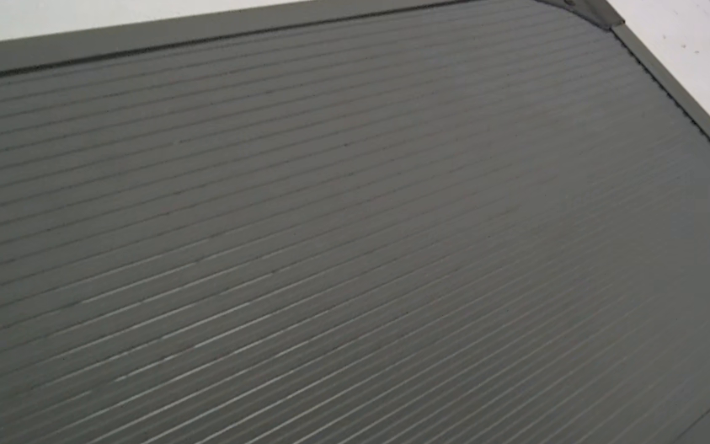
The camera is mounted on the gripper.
Input: what depth is the spot at pixel column 387, row 76 at
Answer in mm.
Output: 198 mm
Input: Which object lies further away from the lens, the spot at pixel column 474, row 353 or the spot at pixel column 303, row 41?
Output: The spot at pixel column 303, row 41
Input: From the camera, how far is the spot at pixel column 247, row 419 in mm?
Output: 122 mm
Input: How far is the spot at pixel column 569, row 247 from where the picture was taken in mm?
Output: 174 mm
Input: 240 mm: is the spot at pixel column 133, row 298 farther than that from the camera?
Output: No
Input: What is the depth value of the spot at pixel column 255, row 84 in mm?
Output: 182 mm
